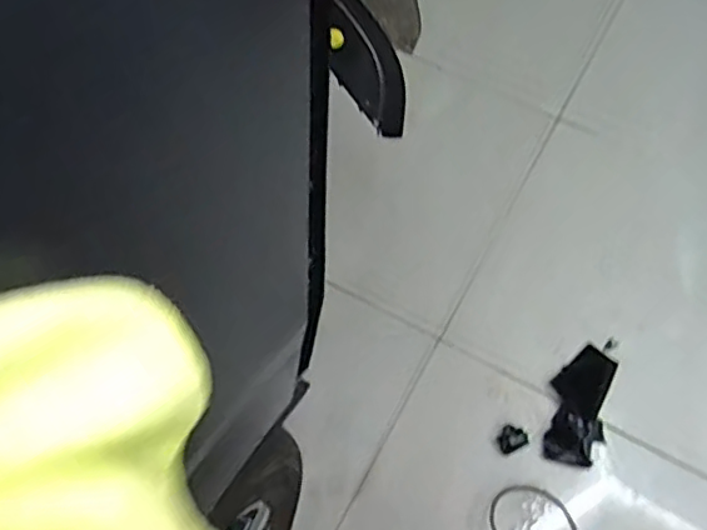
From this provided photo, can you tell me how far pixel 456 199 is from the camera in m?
1.490

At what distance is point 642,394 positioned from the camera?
4.313 ft

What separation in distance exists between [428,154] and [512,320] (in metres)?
0.423

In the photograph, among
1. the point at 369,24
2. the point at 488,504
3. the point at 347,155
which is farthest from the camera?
the point at 347,155

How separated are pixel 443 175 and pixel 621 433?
63.7cm

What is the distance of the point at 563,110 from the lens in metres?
1.559

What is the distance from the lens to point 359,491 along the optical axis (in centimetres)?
130.4

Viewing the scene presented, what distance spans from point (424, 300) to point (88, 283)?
1.201 metres

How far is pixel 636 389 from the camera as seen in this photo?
1319 mm

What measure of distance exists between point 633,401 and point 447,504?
40.2cm

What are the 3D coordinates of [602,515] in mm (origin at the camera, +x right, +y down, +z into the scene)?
(440, 444, 1224)

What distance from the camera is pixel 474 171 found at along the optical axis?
62.67 inches

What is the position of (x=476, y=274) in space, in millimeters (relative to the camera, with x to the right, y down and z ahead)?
(244, 19, 1389)

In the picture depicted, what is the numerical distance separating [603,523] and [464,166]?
820 millimetres

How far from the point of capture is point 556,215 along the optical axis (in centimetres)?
150.0

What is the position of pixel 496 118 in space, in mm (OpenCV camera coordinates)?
(337, -347, 1645)

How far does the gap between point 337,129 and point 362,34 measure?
734 millimetres

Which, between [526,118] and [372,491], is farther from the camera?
[526,118]

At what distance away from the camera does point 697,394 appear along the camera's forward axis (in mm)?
1357

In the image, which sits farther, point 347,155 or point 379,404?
point 347,155

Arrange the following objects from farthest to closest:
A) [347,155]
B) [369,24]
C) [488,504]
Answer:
[347,155], [488,504], [369,24]

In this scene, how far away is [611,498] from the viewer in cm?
123.4

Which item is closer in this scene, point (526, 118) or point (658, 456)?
point (658, 456)
